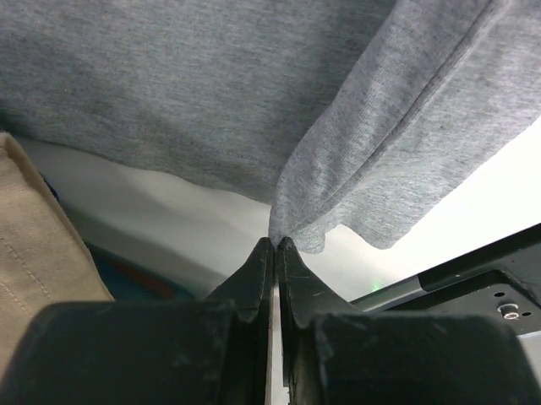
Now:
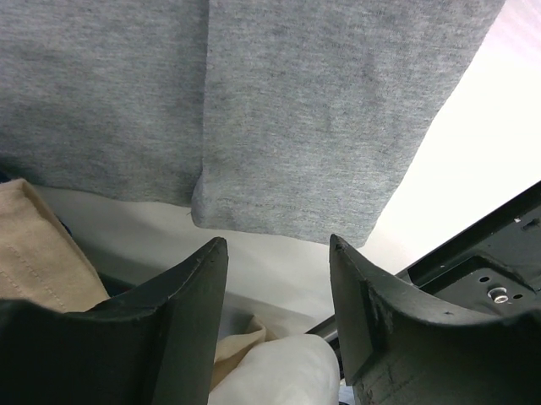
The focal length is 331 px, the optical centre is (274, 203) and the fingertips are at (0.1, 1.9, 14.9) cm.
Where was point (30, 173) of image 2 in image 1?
[18, 122]
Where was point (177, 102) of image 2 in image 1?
[213, 58]
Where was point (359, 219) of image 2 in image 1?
[400, 222]
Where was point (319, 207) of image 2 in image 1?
[360, 201]
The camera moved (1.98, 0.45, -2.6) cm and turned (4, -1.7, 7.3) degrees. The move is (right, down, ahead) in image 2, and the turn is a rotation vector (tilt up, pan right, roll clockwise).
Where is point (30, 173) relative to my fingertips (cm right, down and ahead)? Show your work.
Match in image 1: (18, 122)
Lens distortion: small
Corrected for the turn = (18, 122) rotated by (-4, 1.7, -7.3) degrees = (30, 179)
Shift in y = 179 - 173 = 6 px, too small to triangulate
Depth ≈ 17.8 cm
Right of the camera ≈ -13.3 cm
Down from the camera ≈ -1.6 cm
From the fingertips = (right, down, depth) - fingertips = (-13.3, -1.6, 17.8) - (0.1, 1.9, 14.9) = (-13.4, -3.5, 2.9) cm
Between the fingers? no
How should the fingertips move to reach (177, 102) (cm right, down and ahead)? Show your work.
Match in image 1: (213, 58)
Lens distortion: small
Corrected for the turn = (213, 58) rotated by (-4, 1.7, -7.3) degrees = (209, 93)
Shift in x = 209 - 177 = 32 px
Pixels from centre = 209 - 274 = -65 px
Depth = (focal length · move right - pixels from centre · move ahead) / shift = (331 · 1.98 - (-65) · (-2.6)) / 32 = (655.38 - 169) / 32 = 486.38 / 32 = 15.2 cm
Right of the camera = (x - centre x) · depth / focal length = (177 - 274) · 15.2 / 331 = -4.5 cm
Down from the camera = (y - centre y) · depth / focal length = (102 - 203) · 15.2 / 331 = -4.6 cm
From the fingertips = (right, down, depth) - fingertips = (-4.5, -4.6, 15.2) - (0.1, 1.9, 14.9) = (-4.6, -6.5, 0.3) cm
Between the fingers? no
